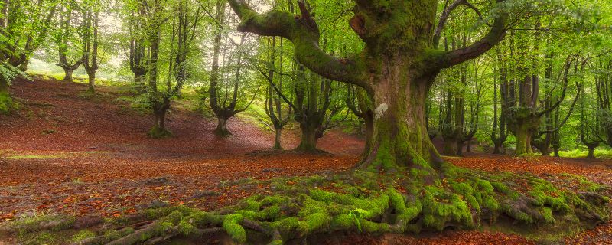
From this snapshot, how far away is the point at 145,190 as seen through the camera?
5.14 metres

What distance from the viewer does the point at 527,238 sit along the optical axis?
5160 mm

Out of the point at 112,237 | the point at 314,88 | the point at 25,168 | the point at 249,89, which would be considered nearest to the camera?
the point at 112,237

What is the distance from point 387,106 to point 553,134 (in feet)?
81.2

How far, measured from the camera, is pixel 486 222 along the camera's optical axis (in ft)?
17.6

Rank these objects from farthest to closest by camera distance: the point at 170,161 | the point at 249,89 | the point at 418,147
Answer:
the point at 249,89, the point at 170,161, the point at 418,147

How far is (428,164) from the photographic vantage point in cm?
629

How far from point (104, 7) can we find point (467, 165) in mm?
20287

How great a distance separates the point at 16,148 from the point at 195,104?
47.3ft

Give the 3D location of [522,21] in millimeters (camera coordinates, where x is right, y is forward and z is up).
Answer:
(5021, 6754, 2355)

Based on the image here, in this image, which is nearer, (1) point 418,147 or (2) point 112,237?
(2) point 112,237

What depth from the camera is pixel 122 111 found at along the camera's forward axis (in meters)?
22.2

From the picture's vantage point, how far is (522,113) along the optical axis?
14898mm

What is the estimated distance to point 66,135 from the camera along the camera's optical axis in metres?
16.3

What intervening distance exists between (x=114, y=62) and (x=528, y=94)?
36.1 metres

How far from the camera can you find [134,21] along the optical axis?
20312mm

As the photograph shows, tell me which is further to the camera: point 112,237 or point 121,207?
point 121,207

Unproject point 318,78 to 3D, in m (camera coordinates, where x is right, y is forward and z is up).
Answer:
(0.67, 15.47, 2.34)

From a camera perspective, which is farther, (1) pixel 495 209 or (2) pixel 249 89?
(2) pixel 249 89

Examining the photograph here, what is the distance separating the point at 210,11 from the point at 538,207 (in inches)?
788

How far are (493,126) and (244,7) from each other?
21828mm

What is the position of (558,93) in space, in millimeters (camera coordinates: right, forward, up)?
(17353, 19953, 1969)

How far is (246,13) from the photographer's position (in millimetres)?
8305
